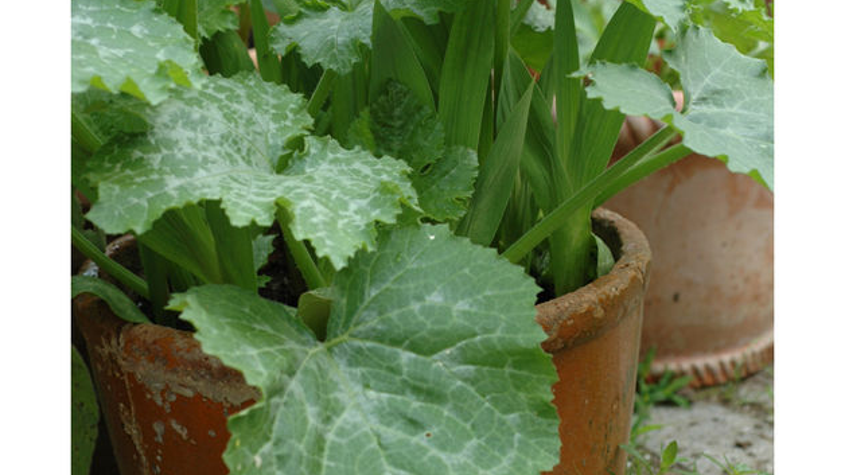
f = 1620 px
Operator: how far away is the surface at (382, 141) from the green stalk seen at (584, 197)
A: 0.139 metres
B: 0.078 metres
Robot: A
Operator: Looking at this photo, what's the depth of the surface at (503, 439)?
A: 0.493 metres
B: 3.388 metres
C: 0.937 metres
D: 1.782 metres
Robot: C
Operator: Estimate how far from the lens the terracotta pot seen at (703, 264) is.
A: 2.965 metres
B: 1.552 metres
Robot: B
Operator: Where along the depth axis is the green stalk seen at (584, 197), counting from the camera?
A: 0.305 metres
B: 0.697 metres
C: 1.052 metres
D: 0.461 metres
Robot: C
